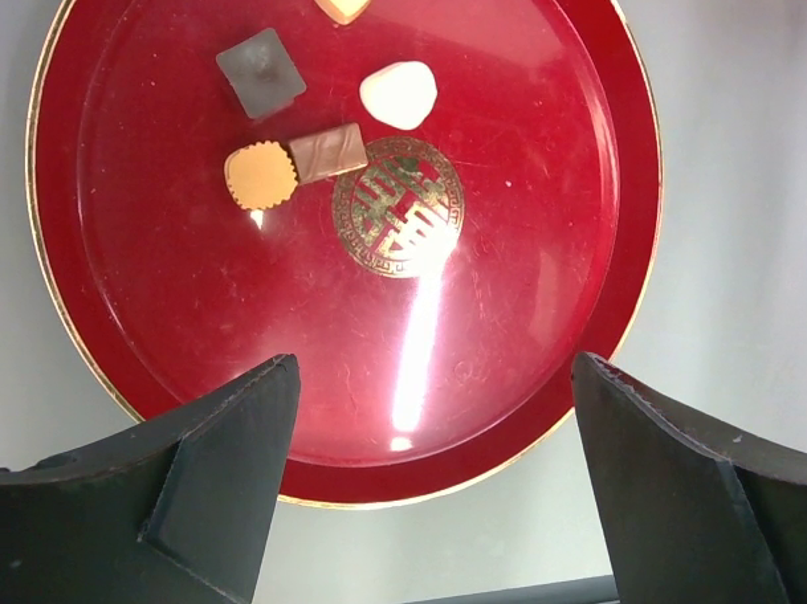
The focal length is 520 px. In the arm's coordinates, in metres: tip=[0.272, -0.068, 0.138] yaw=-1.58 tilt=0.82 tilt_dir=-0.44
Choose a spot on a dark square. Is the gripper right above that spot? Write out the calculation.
Dark square: at (261, 72)
Where the gripper would land: (339, 307)
Offset right in the picture ≈ -0.034 m
Offset up in the picture ≈ 0.104 m
Picture right, in the arm's axes = (cos(yaw), sin(yaw)) = (cos(-1.58), sin(-1.58)) = (-0.009, -1.000)
Picture up, in the arm's axes = (-sin(yaw), cos(yaw)) = (1.000, -0.009)
Move = offset right × picture right + offset up × picture up = -0.034 × (-0.009, -1.000) + 0.104 × (1.000, -0.009) = (0.104, 0.033) m
Target = tip + move = (0.272, -0.068) + (0.104, 0.033) = (0.376, -0.035) m
Length of the move = √(0.104² + 0.033²) = 0.109 m
Lined up (within 0.02 m)? 0.109 ≥ 0.02, so no
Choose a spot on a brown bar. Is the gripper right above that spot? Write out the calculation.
Brown bar: at (327, 152)
Where the gripper would land: (339, 307)
Offset right in the picture ≈ -0.008 m
Offset up in the picture ≈ 0.073 m
Picture right, in the arm's axes = (cos(yaw), sin(yaw)) = (cos(-1.58), sin(-1.58)) = (-0.009, -1.000)
Picture up, in the arm's axes = (-sin(yaw), cos(yaw)) = (1.000, -0.009)
Move = offset right × picture right + offset up × picture up = -0.008 × (-0.009, -1.000) + 0.073 × (1.000, -0.009) = (0.073, 0.007) m
Target = tip + move = (0.272, -0.068) + (0.073, 0.007) = (0.345, -0.061) m
Length of the move = √(0.073² + 0.007²) = 0.073 m
Lined up (within 0.02 m)? 0.073 ≥ 0.02, so no
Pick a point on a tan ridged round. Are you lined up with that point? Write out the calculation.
Tan ridged round: at (261, 176)
Where the gripper would land: (339, 307)
Offset right in the picture ≈ -0.037 m
Offset up in the picture ≈ 0.062 m
Picture right, in the arm's axes = (cos(yaw), sin(yaw)) = (cos(-1.58), sin(-1.58)) = (-0.009, -1.000)
Picture up, in the arm's axes = (-sin(yaw), cos(yaw)) = (1.000, -0.009)
Move = offset right × picture right + offset up × picture up = -0.037 × (-0.009, -1.000) + 0.062 × (1.000, -0.009) = (0.062, 0.036) m
Target = tip + move = (0.272, -0.068) + (0.062, 0.036) = (0.334, -0.032) m
Length of the move = √(0.062² + 0.036²) = 0.072 m
Lined up (within 0.02 m)? 0.072 ≥ 0.02, so no
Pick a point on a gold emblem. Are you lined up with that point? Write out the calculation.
Gold emblem: at (398, 224)
Where the gripper would land: (339, 307)
Offset right in the picture ≈ 0.031 m
Offset up in the picture ≈ 0.041 m
Picture right, in the arm's axes = (cos(yaw), sin(yaw)) = (cos(-1.58), sin(-1.58)) = (-0.009, -1.000)
Picture up, in the arm's axes = (-sin(yaw), cos(yaw)) = (1.000, -0.009)
Move = offset right × picture right + offset up × picture up = 0.031 × (-0.009, -1.000) + 0.041 × (1.000, -0.009) = (0.041, -0.031) m
Target = tip + move = (0.272, -0.068) + (0.041, -0.031) = (0.313, -0.099) m
Length of the move = √(0.041² + (-0.031)²) = 0.051 m
Lined up (within 0.02 m)? 0.051 ≥ 0.02, so no
